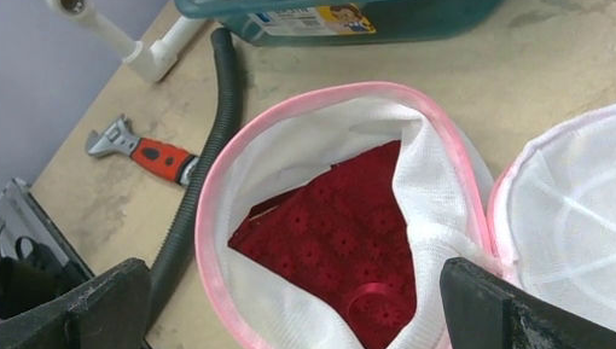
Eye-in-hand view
Input: From this vantage point, how far off is the surface at (329, 103)?
a: 24.8 inches
b: 53.4 inches
c: 11.6 inches
d: 5.4 inches
Output: c
Input: Of the surface at (609, 198) and the surface at (465, 70), which sits deeper in the scene?
a: the surface at (465, 70)
b: the surface at (609, 198)
Output: a
Input: How much distance separates the camera from the surface at (375, 80)?
a: 17.6 inches
b: 26.0 inches
c: 56.5 inches
d: 38.3 inches
Output: a
Input: Depth estimate for the surface at (126, 209), please.
a: 45.1 inches
b: 22.0 inches
Output: b
Input: What is the true 3D distance from the surface at (126, 209) to the surface at (609, 198)?
a: 3.7 inches
b: 8.1 inches
c: 17.8 inches
Output: c
Input: Straight-line distance, the surface at (375, 80) to the surface at (17, 144)?
a: 12.4 inches
b: 7.1 inches
c: 4.1 inches
d: 21.7 inches
Output: d
Input: Of the surface at (17, 144) and the surface at (327, 70), which one is farther from the camera?
a: the surface at (17, 144)
b: the surface at (327, 70)
Output: a
Input: Please determine how far apart the surface at (329, 103) and the surface at (465, 70) are.
a: 6.1 inches
b: 3.4 inches
c: 1.9 inches
Output: a
